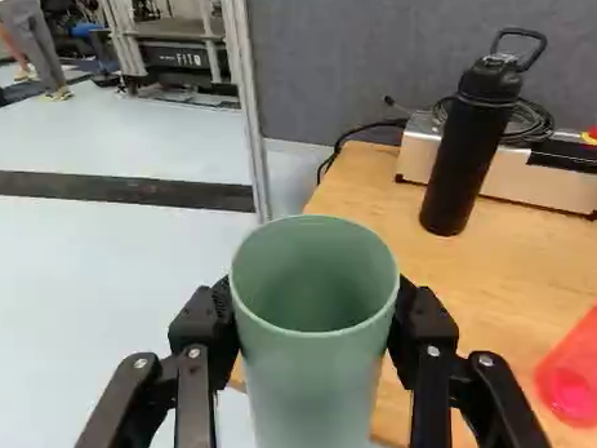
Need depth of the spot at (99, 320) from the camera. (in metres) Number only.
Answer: 1.191
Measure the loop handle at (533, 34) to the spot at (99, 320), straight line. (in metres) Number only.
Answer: 1.451
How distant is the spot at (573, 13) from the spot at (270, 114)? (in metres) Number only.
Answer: 0.670
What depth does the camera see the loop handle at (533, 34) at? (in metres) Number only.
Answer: 0.350
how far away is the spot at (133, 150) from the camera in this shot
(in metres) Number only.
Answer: 2.289
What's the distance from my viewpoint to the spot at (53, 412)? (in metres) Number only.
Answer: 0.953
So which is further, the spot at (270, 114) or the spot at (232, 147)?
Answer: spot at (232, 147)
